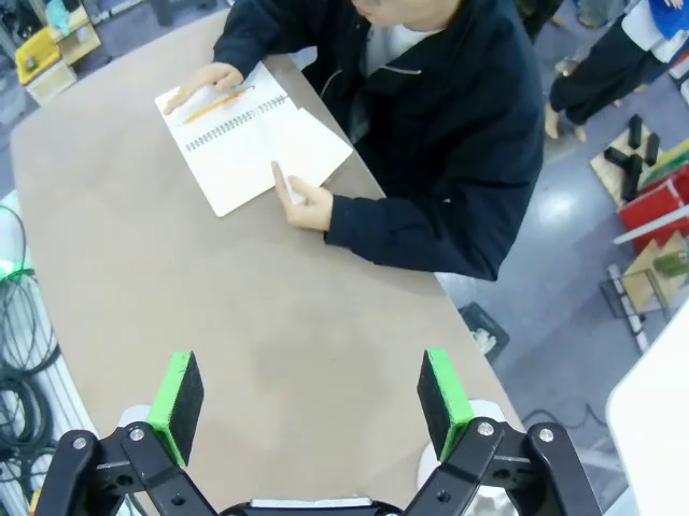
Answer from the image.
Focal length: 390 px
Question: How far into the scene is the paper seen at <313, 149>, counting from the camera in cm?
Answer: approximately 62.8 cm

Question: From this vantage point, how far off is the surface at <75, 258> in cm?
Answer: approximately 54.9 cm

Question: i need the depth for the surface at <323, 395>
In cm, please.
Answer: approximately 54.9 cm

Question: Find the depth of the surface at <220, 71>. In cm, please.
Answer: approximately 56.3 cm

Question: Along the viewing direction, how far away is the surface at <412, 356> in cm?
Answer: approximately 57.5 cm

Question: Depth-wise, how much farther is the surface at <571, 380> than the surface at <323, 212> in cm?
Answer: approximately 95.6 cm

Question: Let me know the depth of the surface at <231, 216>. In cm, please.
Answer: approximately 59.1 cm

